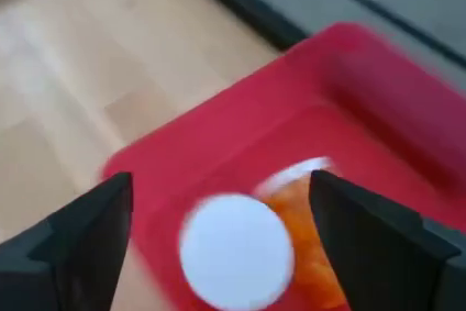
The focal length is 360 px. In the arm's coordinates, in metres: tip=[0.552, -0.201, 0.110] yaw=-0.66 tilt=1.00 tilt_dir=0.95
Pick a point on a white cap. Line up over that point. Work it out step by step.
White cap: pixel (236, 250)
Going straight down, the gripper lands at: (227, 244)
Offset right in the picture ≈ 0.004 m
Offset up in the picture ≈ -0.002 m
Picture right, in the arm's axes = (cos(yaw), sin(yaw)) = (cos(-0.66), sin(-0.66)) = (0.790, -0.613)
Picture up, in the arm's axes = (-sin(yaw), cos(yaw)) = (0.613, 0.790)
Move = offset right × picture right + offset up × picture up = 0.004 × (0.790, -0.613) + (-0.002) × (0.613, 0.790) = (0.002, -0.004) m
Target = tip + move = (0.552, -0.201) + (0.002, -0.004) = (0.554, -0.205) m
Length of the move = √(0.002² + (-0.004)²) = 0.004 m
Lined up before moving (within 0.02 m)? 0.004 < 0.02, so yes
